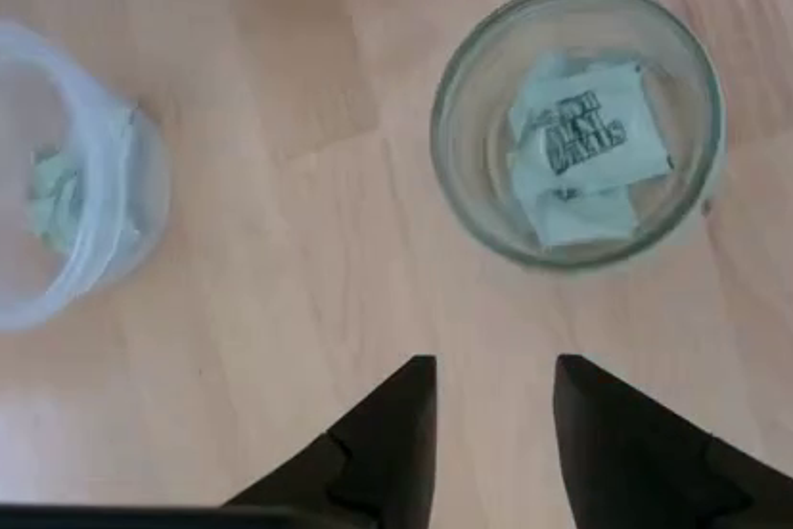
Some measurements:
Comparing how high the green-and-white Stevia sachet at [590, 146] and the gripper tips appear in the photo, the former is higher.
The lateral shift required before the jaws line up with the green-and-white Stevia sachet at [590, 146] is 3.7 cm to the right.
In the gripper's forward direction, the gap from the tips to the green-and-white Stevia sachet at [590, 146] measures 7.7 cm.
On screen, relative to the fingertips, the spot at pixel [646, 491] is lower.
